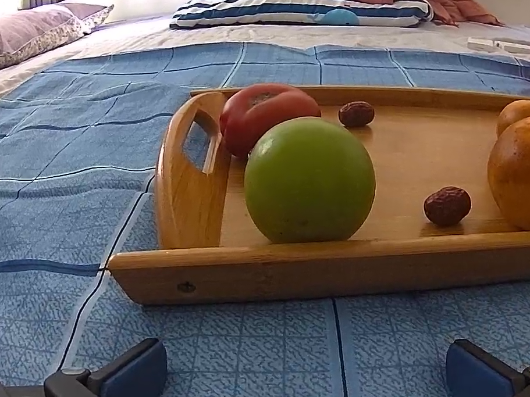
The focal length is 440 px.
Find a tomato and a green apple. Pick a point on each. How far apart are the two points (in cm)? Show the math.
Tomato: at (254, 108), depth ≈ 26.6 cm
Green apple: at (309, 176), depth ≈ 17.3 cm
Difference in the image plane ≈ 6.8 cm
Depth difference = 26.6 - 17.3 = 9.3 cm
Total distance = sqrt(difference in the image plane^2 + depth difference^2) = sqrt(6.8^2 + 9.3^2) = 11.5 cm
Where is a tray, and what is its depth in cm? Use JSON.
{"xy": [429, 140], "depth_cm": 32.0}
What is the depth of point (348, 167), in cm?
17.8
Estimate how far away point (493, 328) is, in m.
0.168
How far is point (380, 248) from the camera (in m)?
0.174
